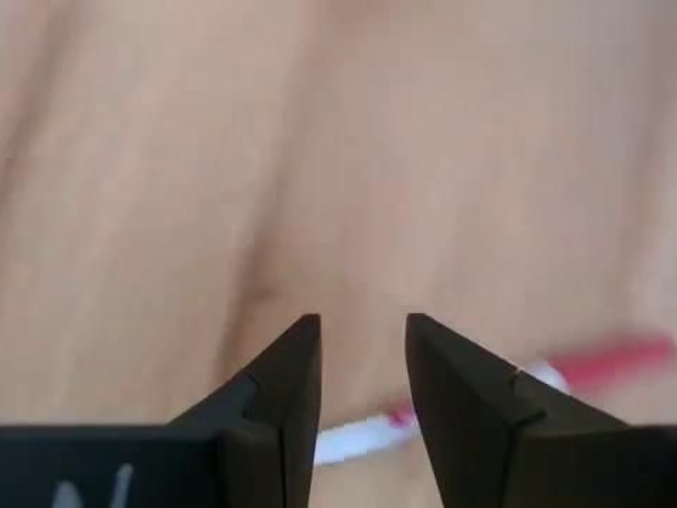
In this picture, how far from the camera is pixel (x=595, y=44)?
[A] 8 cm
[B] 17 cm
B
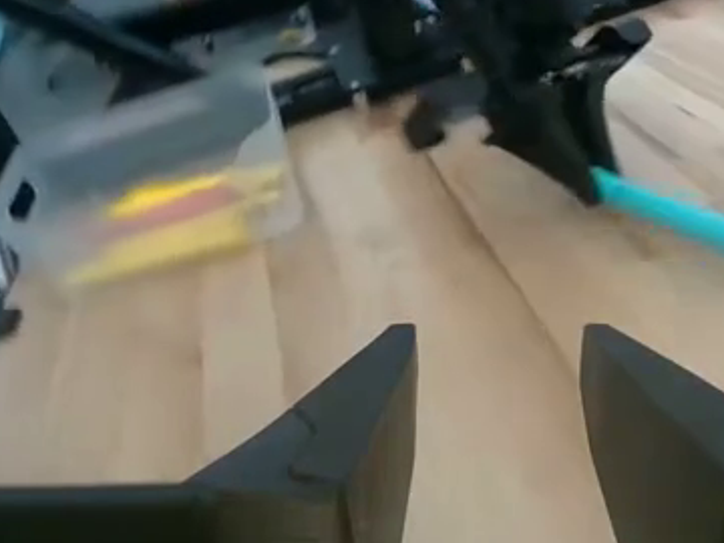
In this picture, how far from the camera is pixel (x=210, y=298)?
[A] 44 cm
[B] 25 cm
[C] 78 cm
A
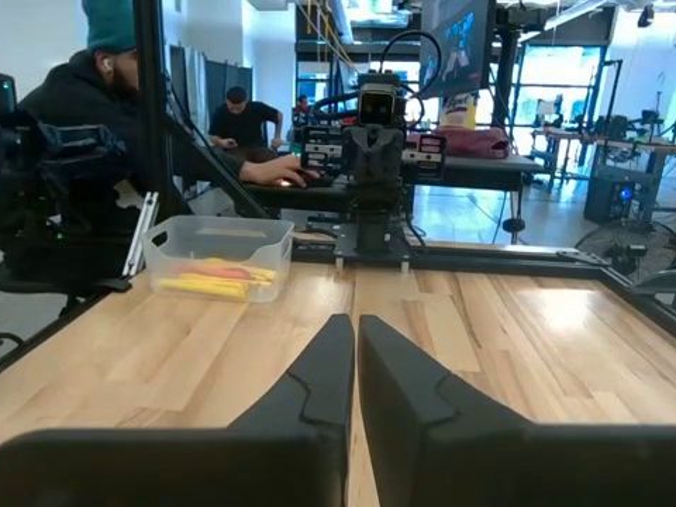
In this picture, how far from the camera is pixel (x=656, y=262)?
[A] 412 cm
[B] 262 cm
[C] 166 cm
B
